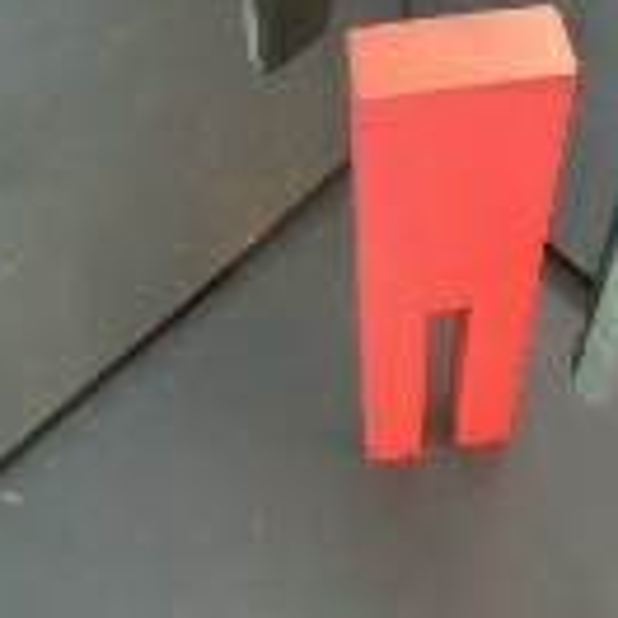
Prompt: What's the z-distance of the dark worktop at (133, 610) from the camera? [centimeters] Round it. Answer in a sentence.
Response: The z-distance from the camera to the dark worktop at (133, 610) is 30 cm.

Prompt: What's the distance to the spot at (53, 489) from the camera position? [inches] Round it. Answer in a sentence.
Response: From where the picture was taken, the spot at (53, 489) is about 13 in away.

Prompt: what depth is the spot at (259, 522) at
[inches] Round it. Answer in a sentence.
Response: From where the picture was taken, the spot at (259, 522) is about 12 in away.

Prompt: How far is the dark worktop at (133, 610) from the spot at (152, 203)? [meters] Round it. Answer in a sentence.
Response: The actual distance between the dark worktop at (133, 610) and the spot at (152, 203) is close to 0.14 m.

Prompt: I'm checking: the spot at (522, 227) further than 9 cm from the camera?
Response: yep

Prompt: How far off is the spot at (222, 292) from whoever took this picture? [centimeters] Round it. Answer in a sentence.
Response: The z-distance from the camera to the spot at (222, 292) is 37 cm.

